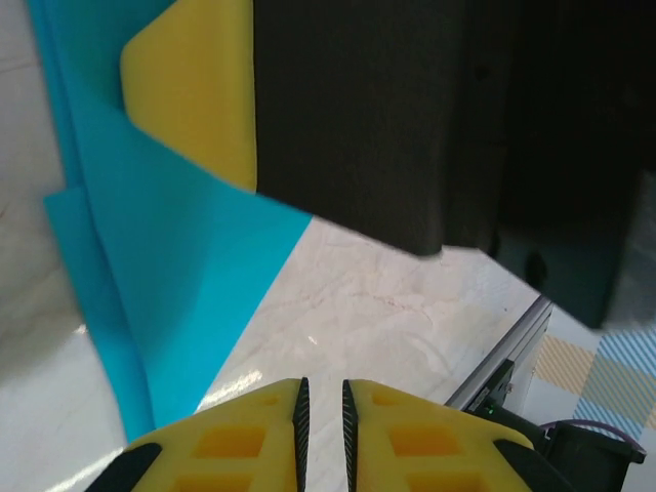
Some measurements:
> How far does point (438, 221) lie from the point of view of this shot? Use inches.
2.7
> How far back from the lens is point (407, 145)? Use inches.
2.5
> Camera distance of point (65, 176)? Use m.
0.083
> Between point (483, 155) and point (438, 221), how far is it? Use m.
0.015
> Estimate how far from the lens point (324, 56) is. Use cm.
5.8
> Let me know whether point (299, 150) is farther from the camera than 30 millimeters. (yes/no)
yes
